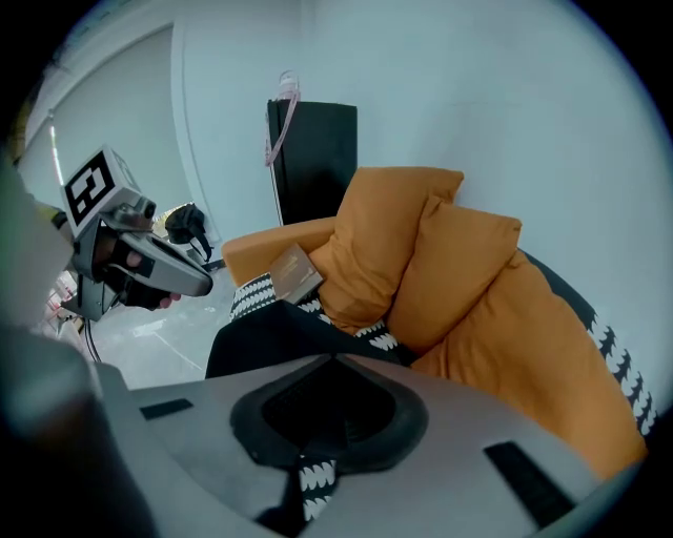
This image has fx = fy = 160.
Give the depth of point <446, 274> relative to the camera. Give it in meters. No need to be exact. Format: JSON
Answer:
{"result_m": 0.25}
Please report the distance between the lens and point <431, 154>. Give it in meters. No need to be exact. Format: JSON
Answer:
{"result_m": 0.34}
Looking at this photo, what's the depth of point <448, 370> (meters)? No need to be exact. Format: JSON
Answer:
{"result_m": 0.21}
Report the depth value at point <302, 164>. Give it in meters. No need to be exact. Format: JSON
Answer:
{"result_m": 0.60}
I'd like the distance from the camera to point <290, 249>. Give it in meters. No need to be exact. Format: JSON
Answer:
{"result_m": 0.57}
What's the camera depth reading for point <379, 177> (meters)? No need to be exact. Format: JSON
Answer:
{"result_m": 0.40}
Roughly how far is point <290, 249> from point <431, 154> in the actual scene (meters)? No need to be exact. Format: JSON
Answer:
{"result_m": 0.54}
